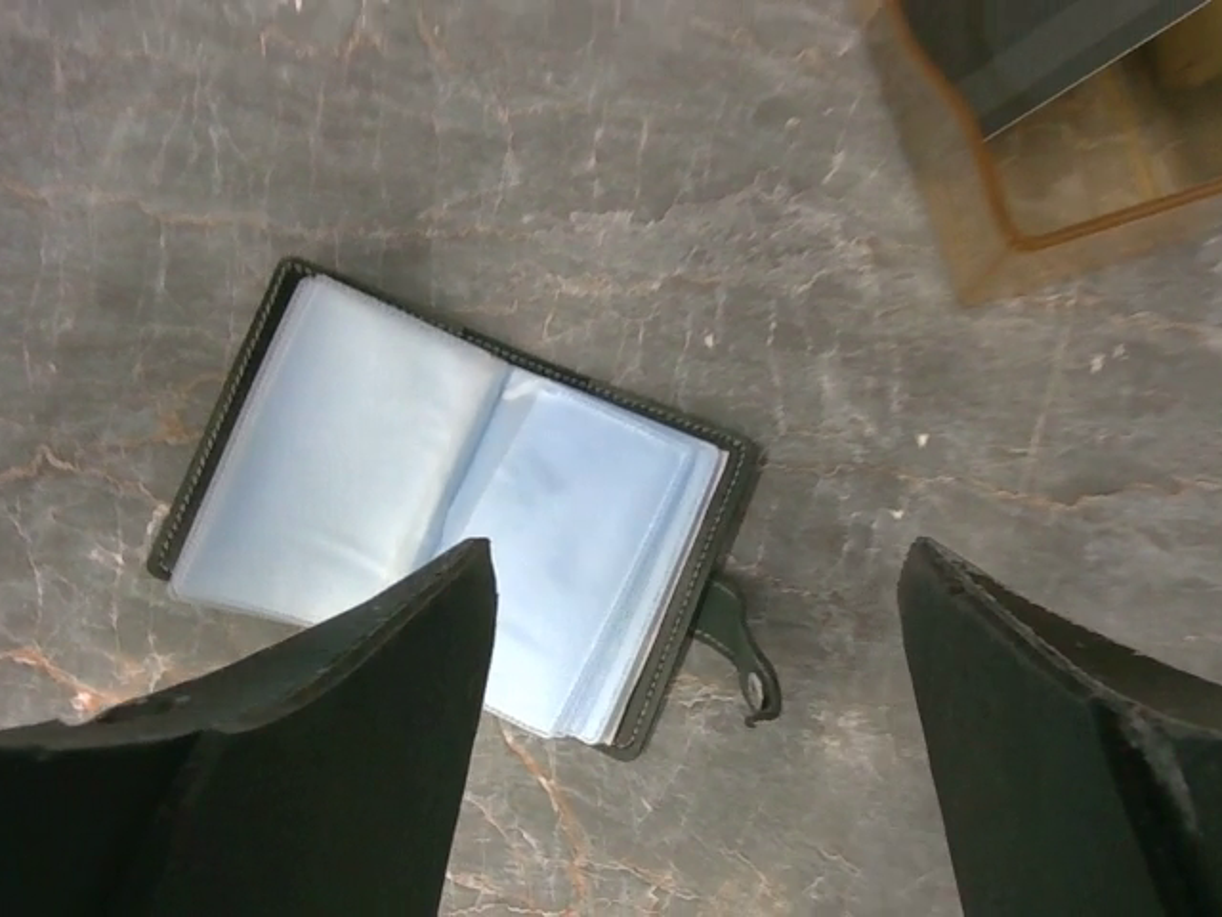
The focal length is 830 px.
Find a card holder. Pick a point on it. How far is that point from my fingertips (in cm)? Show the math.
Where the fingertips would meet: at (697, 554), depth ≈ 15.0 cm
Card holder: at (403, 440), depth ≈ 24.4 cm
Forward = object depth − fingertip depth = 24.4 − 15.0 = 9.4 cm
Right of the fingertips ≈ -8.8 cm
Down from the fingertips ≈ -2.3 cm
Straight-line distance = √(forward² + right² + down²) = √(9.4² + (-8.8)² + (-2.3)²) = 13.1 cm
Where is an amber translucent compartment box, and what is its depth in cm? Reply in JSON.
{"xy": [1158, 151], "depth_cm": 25.4}
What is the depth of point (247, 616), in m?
0.264
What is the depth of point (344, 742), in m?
0.087
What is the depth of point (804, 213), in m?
0.262
